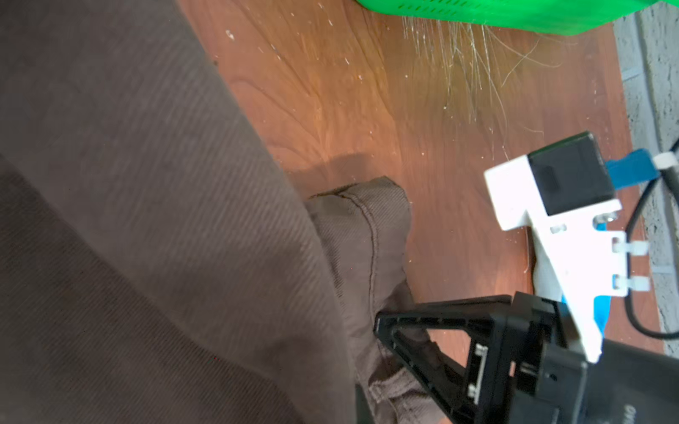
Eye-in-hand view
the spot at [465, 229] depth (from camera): 245 millimetres
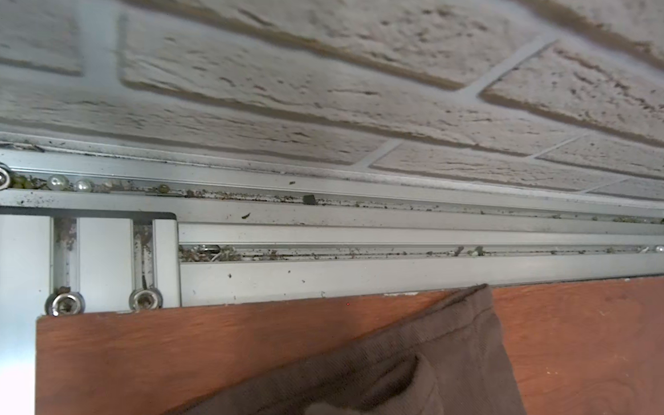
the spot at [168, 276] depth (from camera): 172 millimetres
